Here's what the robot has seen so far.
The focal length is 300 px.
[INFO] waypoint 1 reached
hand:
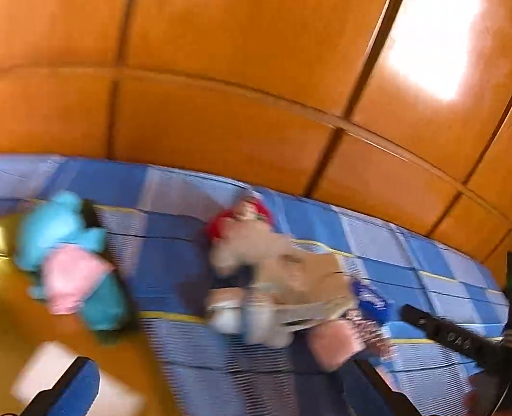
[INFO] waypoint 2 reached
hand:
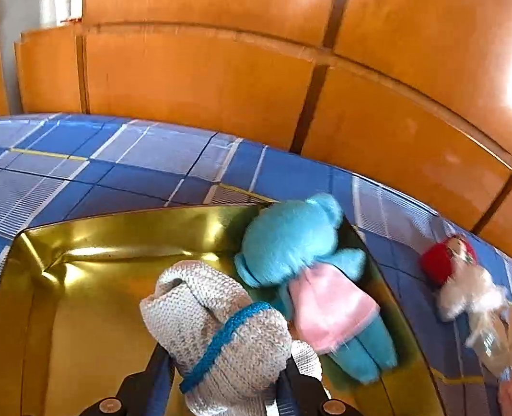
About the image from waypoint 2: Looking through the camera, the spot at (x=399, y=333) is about 181 mm away.
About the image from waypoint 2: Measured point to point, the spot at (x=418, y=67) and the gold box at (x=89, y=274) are 469 mm apart.
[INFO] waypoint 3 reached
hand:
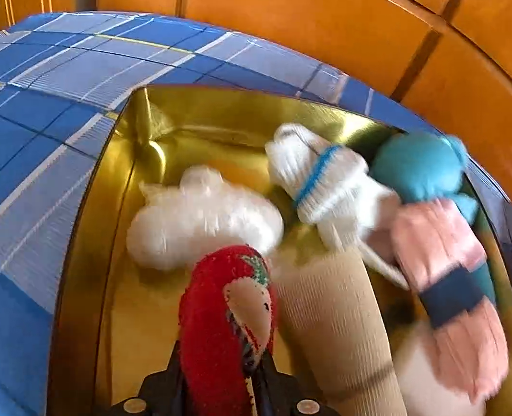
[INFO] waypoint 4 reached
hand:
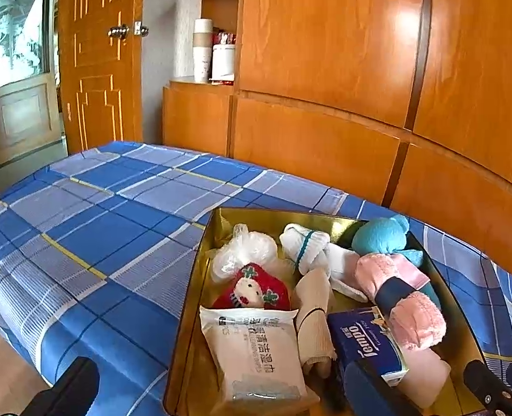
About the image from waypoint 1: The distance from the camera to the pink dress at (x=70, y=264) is 225 mm.
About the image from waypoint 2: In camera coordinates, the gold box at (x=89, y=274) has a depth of 210 mm.
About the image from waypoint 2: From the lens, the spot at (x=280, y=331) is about 95 mm away.
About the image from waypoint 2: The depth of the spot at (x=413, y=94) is 367 mm.
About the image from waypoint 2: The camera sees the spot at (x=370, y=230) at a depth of 334 mm.
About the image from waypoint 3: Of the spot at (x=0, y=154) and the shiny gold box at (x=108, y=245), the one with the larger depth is the spot at (x=0, y=154).
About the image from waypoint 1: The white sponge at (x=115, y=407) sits 172 mm from the camera.
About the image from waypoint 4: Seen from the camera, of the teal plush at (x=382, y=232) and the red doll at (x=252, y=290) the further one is the teal plush.
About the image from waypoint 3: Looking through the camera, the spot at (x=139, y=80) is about 268 mm away.
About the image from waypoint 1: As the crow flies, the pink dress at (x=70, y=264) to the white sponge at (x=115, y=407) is 134 mm.
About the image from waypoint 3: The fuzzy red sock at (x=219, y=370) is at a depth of 78 mm.
